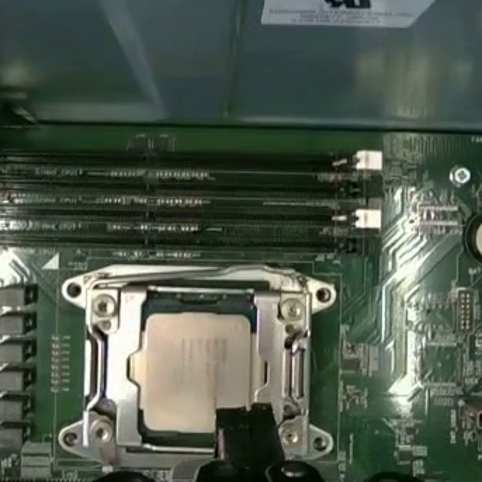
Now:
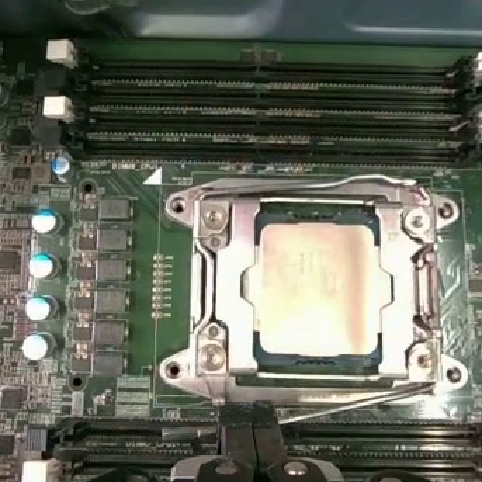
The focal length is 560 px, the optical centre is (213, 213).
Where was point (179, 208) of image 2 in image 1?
[75, 292]
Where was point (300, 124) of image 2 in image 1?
[187, 214]
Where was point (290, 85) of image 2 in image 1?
[181, 172]
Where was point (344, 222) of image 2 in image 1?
[224, 311]
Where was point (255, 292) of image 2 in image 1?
[140, 375]
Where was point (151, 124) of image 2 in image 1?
[47, 213]
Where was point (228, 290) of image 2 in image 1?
[116, 372]
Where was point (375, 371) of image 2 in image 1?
hidden
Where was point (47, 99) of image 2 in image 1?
out of view
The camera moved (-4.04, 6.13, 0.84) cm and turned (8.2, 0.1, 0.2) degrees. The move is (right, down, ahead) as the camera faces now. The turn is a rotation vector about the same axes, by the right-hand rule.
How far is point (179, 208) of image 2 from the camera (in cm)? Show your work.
Match in image 1: (75, 292)
Lens distortion: small
Without the rotation = (75, 292) rotated by (-8.2, -0.1, -0.2) degrees = (70, 377)
Parallax in y = 377 - 208 = 169 px
Pixels from centre = 377 - 213 = 164 px
Depth = (focal length * move down - pixels from centre * move ahead) / parallax = (560 * 6.13 - 164 * 0.84) / 169 = (3432.8 - 137.76) / 169 = 3295.04 / 169 = 19.5 cm
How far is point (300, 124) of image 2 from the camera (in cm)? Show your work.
Match in image 1: (187, 214)
Lens distortion: small
Without the rotation = (187, 214) rotated by (-8.2, -0.1, -0.2) degrees = (186, 295)
Parallax in y = 295 - 124 = 171 px
Pixels from centre = 295 - 213 = 82 px
Depth = (focal length * move down - pixels from centre * move ahead) / parallax = (560 * 6.13 - 82 * 0.84) / 171 = (3432.8 - 68.88) / 171 = 3363.92 / 171 = 19.7 cm
